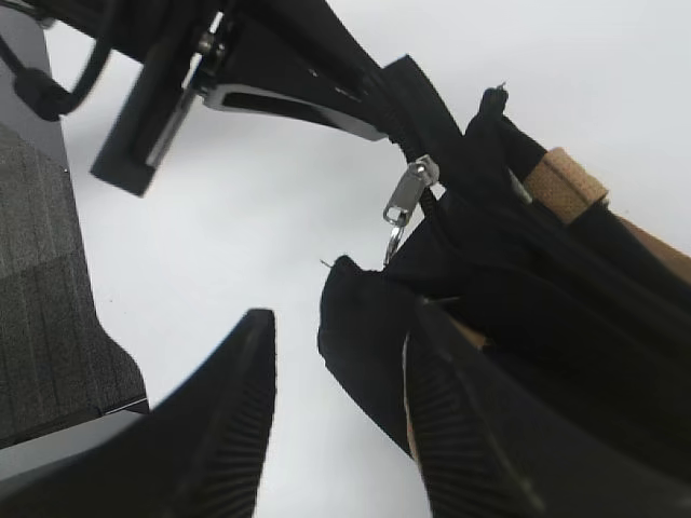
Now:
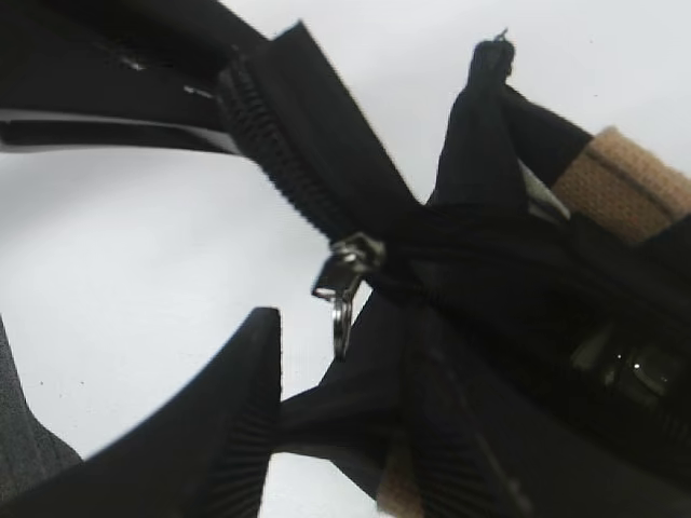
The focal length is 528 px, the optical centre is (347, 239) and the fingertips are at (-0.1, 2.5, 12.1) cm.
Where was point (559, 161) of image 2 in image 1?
[529, 166]
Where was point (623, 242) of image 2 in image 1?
[561, 220]
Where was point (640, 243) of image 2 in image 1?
[570, 221]
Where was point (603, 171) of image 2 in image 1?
[551, 173]
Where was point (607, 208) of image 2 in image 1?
[553, 198]
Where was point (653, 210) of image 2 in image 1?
[577, 199]
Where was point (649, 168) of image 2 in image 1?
[575, 172]
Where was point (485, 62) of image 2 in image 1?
[489, 100]
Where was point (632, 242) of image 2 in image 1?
[565, 220]
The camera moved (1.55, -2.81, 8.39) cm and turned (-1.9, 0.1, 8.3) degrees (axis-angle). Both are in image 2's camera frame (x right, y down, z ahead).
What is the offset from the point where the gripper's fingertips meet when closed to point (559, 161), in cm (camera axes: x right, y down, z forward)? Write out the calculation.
In image 1: (529, 166)
Lens distortion: small
Corrected for the turn = (529, 166) rotated by (1.9, -0.1, -8.3) degrees = (515, 123)
Parallax in x = 515 − 559 = -44 px
Pixels from centre = 515 − 347 = 168 px
Depth = (focal length × move right − pixels from centre × move ahead) / parallax = (528 × 1.55 − 168 × 8.39) / (-44) = (818.4 − 1409.52) / (-44) = -591.12 / (-44) = 13.4 cm
Right of the camera = (x − centre x) × depth / focal length = (559 − 347) × 13.4 / 528 = 5.4 cm
Down from the camera = (y − centre y) × depth / focal length = (161 − 239) × 13.4 / 528 = -2.0 cm
From the fingertips = (right, down, depth) − fingertips = (5.4, -2.0, 13.4) − (-0.1, 2.5, 12.1) = (5.5, -4.5, 1.3) cm
Between the fingers? no
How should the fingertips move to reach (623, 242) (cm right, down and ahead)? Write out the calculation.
In image 1: (561, 220)
Lens distortion: small
Corrected for the turn = (561, 220) rotated by (1.9, -0.1, -8.3) degrees = (554, 172)
Parallax in y = 172 − 242 = -70 px
Pixels from centre = 172 − 239 = -67 px
Depth = (focal length × move down − pixels from centre × move ahead) / parallax = (528 × (-2.81) − (-67) × 8.39) / (-70) = (-1483.68 − (-562.13)) / (-70) = -921.55 / (-70) = 13.2 cm
Right of the camera = (x − centre x) × depth / focal length = (623 − 347) × 13.2 / 528 = 6.9 cm
Down from the camera = (y − centre y) × depth / focal length = (242 − 239) × 13.2 / 528 = 0.1 cm
From the fingertips = (right, down, depth) − fingertips = (6.9, 0.1, 13.2) − (-0.1, 2.5, 12.1) = (7.0, -2.4, 1.1) cm
Between the fingers? no
